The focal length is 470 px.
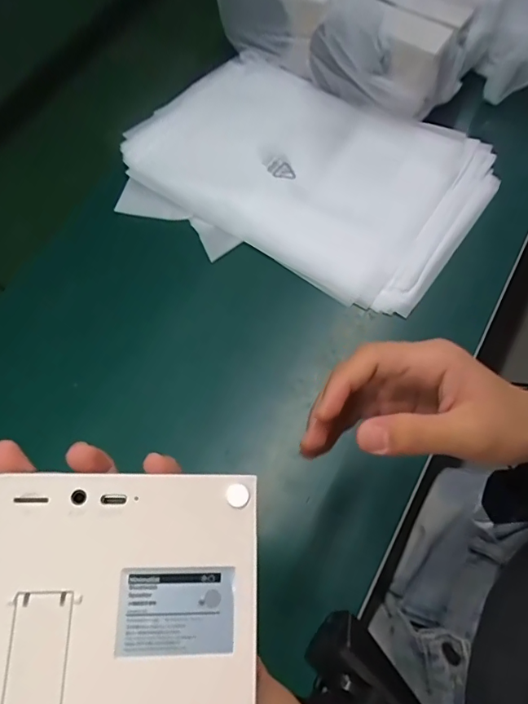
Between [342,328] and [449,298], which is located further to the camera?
[449,298]

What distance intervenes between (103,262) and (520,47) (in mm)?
508

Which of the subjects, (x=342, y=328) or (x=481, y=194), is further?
(x=481, y=194)

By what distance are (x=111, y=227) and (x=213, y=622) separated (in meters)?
0.43

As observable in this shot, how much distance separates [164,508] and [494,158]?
504 mm

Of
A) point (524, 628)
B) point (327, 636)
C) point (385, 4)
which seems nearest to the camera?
point (327, 636)

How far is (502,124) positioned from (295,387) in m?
0.40

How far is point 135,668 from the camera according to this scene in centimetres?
16.3

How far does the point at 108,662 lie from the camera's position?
162 millimetres

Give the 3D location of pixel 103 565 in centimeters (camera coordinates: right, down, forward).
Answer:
(-5.8, 7.7, 17.0)

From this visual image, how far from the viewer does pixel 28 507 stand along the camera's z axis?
0.17 meters

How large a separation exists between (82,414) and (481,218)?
0.49m

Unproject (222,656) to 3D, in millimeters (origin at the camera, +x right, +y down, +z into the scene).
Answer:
(-15, 108, 167)

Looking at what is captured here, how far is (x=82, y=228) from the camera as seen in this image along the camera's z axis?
516 millimetres

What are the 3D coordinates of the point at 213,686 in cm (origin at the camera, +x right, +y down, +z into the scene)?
(-1.8, 11.7, 16.5)

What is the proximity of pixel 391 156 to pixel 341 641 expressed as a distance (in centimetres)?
45.7

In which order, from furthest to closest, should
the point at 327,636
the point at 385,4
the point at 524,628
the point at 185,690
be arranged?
the point at 385,4 > the point at 524,628 > the point at 327,636 > the point at 185,690

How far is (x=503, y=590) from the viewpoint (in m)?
0.36

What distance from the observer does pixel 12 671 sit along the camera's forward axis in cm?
15.8

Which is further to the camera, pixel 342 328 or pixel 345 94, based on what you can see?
pixel 345 94

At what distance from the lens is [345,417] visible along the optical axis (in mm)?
276

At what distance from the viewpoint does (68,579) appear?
0.549 feet

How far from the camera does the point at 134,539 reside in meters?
0.17
